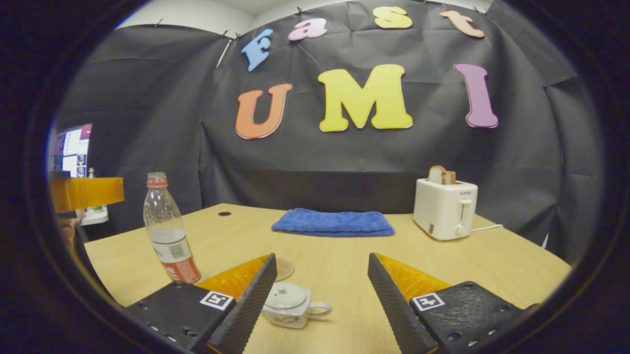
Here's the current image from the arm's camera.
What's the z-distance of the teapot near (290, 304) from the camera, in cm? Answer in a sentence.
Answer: The estimated depth of the teapot near (290, 304) from the camera is 17.0cm.
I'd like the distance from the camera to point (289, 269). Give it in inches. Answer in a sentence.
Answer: From the lens, point (289, 269) is about 13.6in away.
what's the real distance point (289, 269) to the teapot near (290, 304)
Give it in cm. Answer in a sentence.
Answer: The Euclidean distance from point (289, 269) to the teapot near (290, 304) measures 18.4cm.
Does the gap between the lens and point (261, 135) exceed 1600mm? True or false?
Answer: false
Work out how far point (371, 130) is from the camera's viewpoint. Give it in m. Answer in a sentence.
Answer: In camera coordinates, point (371, 130) has a depth of 0.682m.
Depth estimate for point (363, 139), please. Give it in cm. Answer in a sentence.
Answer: Point (363, 139) lies at roughly 69.8cm from the camera.
